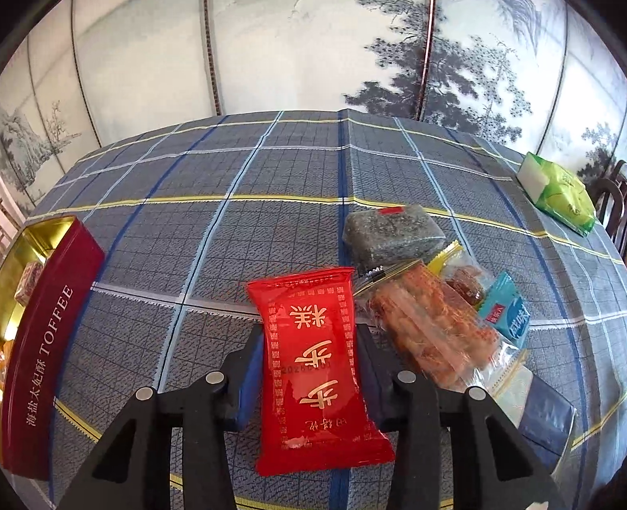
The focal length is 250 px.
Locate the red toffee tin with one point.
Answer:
(46,328)

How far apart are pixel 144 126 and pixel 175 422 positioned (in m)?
0.80

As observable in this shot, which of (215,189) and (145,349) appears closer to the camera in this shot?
(145,349)

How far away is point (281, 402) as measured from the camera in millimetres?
92

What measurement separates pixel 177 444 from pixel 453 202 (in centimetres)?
29.4

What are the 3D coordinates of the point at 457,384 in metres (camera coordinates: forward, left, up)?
(0.086, -0.066, -0.058)

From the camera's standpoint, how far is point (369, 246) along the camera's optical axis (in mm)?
140

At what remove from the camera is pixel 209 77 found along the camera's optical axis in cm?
45.1

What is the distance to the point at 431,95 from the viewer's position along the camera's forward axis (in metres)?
0.45

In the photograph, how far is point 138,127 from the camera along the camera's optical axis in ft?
1.74

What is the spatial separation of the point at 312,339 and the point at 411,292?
0.06m

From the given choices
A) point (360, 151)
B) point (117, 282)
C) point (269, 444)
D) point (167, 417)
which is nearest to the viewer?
point (167, 417)

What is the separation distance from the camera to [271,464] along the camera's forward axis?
7.5 centimetres

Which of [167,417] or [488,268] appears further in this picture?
[488,268]

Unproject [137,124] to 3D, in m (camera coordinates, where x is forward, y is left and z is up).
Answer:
(0.522, 0.528, 0.404)

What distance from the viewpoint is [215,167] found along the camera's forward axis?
25.5 centimetres

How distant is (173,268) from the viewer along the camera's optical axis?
0.16 metres

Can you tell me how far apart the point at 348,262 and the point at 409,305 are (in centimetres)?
5.6
